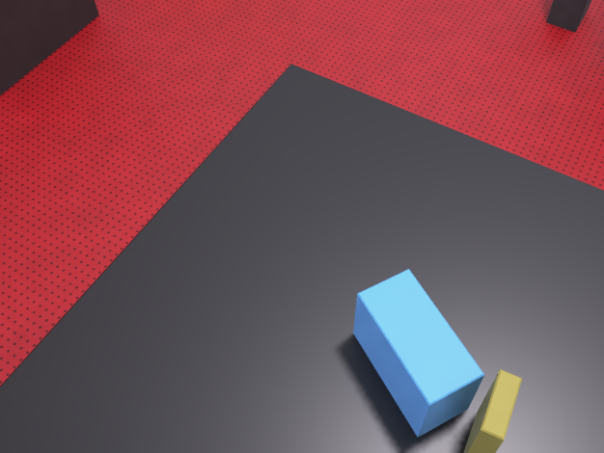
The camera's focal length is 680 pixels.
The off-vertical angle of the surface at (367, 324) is 0 deg.
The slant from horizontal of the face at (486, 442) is 90 deg.
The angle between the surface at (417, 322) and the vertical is 90 deg.
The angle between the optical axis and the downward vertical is 35 deg.
